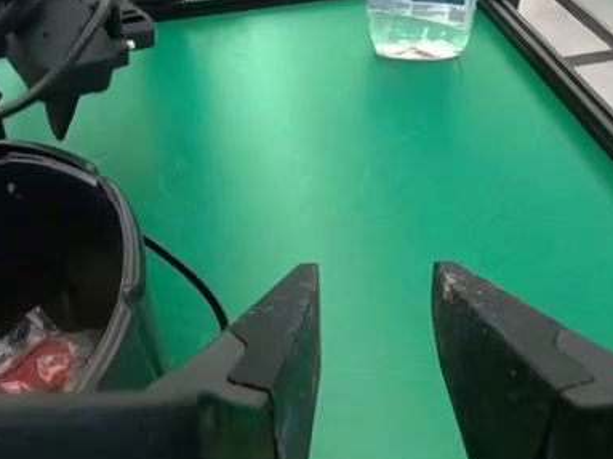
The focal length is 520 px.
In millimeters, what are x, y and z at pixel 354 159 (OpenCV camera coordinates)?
(39, -58, 420)

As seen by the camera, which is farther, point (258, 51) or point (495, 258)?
point (258, 51)

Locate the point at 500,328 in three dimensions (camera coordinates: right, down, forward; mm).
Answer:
(28, 14, 75)

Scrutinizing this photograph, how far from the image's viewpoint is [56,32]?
29.1 centimetres

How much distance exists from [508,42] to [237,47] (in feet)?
0.918

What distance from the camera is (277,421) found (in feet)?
0.202

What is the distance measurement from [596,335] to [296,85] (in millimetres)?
325

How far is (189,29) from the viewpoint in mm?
564

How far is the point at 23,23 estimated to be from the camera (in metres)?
0.291

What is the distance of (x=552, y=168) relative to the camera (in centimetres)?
40.2

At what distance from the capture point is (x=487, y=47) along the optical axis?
0.518 meters

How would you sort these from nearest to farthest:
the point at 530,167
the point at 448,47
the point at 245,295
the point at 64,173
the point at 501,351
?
the point at 501,351 → the point at 64,173 → the point at 245,295 → the point at 530,167 → the point at 448,47

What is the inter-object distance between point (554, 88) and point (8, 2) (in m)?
0.428

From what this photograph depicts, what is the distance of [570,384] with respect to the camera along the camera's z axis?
60mm

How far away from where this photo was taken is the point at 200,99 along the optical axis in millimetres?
481

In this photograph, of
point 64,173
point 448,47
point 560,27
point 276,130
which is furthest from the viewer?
point 560,27

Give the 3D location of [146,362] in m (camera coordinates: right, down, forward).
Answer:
(-0.062, 0.051, 0.206)

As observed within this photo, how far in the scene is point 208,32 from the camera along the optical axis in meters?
0.557

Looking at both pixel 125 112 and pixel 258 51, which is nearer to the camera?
pixel 125 112

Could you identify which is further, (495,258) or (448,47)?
(448,47)

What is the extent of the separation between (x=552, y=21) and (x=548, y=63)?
1.990 m

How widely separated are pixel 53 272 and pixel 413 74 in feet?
1.178

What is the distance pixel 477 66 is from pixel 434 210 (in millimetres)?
198
